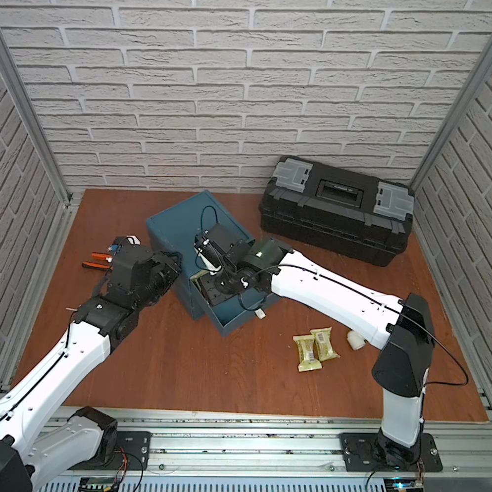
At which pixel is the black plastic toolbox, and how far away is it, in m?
(342, 210), 0.970 m
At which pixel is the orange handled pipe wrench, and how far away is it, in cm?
(106, 259), 58.9 cm
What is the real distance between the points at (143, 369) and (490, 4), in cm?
116.3
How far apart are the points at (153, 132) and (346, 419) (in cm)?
91.5
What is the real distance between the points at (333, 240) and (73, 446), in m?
0.77
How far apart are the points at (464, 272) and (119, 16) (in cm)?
110.5
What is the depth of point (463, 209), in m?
0.99
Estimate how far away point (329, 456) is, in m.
0.77
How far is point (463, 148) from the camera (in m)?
1.00
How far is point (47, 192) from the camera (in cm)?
116.4
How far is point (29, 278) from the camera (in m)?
1.06
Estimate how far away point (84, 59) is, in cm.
91.1
